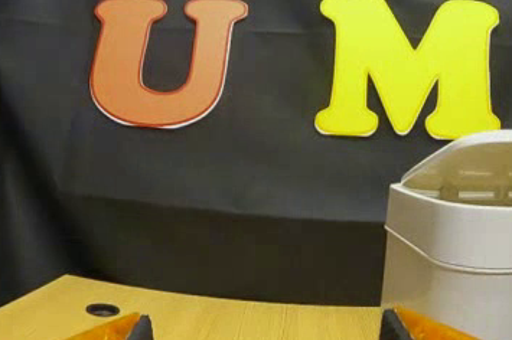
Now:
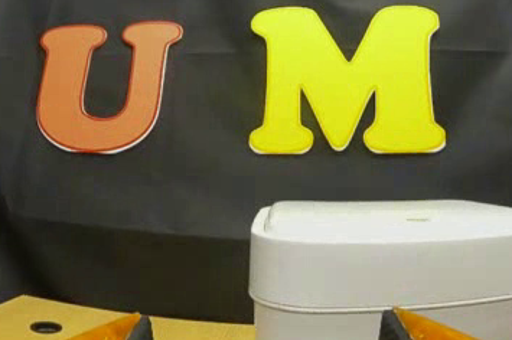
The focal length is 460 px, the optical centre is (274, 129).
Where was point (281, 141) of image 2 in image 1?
[347, 123]
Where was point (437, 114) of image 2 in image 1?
[494, 105]
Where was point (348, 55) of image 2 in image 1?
[414, 43]
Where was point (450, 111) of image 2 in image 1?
[505, 103]
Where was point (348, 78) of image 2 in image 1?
[413, 65]
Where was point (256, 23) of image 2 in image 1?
[324, 6]
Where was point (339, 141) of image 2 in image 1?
[403, 126]
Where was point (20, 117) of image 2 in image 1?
[72, 88]
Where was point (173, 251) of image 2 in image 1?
[233, 230]
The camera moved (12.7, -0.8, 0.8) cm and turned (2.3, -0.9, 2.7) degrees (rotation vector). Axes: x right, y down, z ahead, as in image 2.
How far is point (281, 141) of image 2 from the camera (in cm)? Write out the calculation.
In image 1: (347, 123)
Lens distortion: small
Without the rotation = (347, 123) rotated by (-2.3, 0.9, -2.7) degrees = (355, 138)
Shift in x = 355 - 281 = 74 px
Pixels from centre = 355 - 274 = 81 px
Depth = (focal length * move right - pixels from centre * move ahead) / shift = (460 * 12.7 - 81 * 0.8) / 74 = (5842 - 64.8) / 74 = 5777.2 / 74 = 78.1 cm
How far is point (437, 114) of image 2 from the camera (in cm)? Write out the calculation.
In image 1: (494, 105)
Lens distortion: too large to triangulate
Depth by eye ~ 75.9 cm
